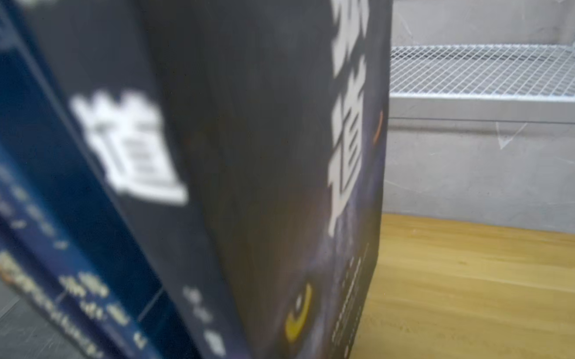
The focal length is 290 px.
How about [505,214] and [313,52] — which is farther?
[505,214]

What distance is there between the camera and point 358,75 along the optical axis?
0.095 meters

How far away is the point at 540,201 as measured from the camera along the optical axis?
372mm

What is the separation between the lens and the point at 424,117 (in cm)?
36.2

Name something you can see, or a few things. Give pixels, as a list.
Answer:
- black book [268,154]

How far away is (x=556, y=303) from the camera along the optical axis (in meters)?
0.177

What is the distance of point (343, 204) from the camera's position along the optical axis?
3.76 inches

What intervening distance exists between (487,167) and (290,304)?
0.397 metres

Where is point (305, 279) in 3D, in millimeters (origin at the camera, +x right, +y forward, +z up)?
(4, 72, -24)

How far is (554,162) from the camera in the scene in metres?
0.348

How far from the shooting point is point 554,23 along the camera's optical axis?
29.4cm

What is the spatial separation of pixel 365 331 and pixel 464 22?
0.988 feet

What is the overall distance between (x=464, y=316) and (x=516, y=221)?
11.71 inches

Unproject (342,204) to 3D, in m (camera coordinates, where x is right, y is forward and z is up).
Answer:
(0.017, 0.094, -0.008)

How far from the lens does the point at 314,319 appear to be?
0.082 meters

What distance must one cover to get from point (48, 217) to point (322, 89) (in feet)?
0.191

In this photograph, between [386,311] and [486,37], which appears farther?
[486,37]
